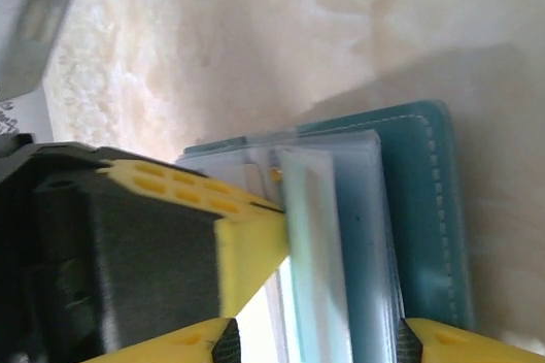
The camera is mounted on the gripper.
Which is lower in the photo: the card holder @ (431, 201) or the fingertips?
The fingertips
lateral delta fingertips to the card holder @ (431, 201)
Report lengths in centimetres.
right: 2.6
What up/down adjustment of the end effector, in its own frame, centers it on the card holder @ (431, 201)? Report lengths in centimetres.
up: 2.8
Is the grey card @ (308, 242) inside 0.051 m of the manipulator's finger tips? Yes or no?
Yes
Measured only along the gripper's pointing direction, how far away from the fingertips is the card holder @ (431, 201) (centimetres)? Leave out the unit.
1.5
